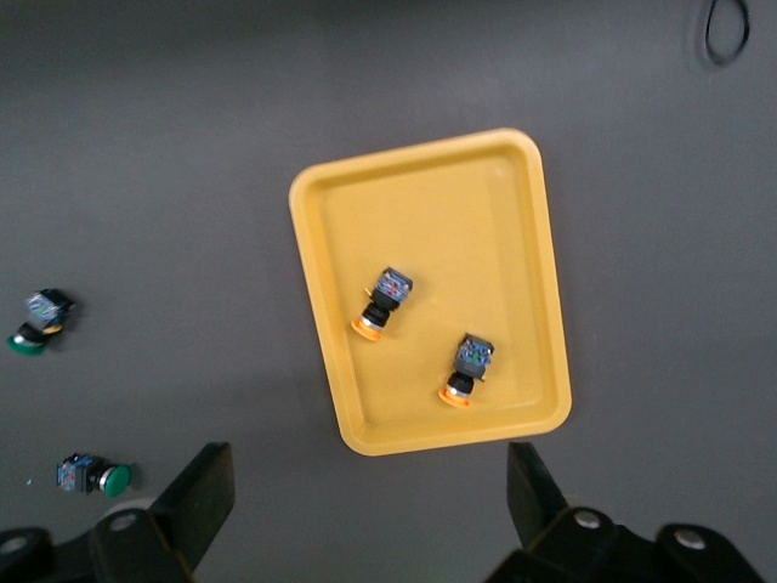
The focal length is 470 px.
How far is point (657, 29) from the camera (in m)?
0.466
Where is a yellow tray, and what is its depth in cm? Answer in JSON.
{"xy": [449, 211], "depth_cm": 51.6}
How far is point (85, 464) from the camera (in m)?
0.588
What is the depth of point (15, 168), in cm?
54.6
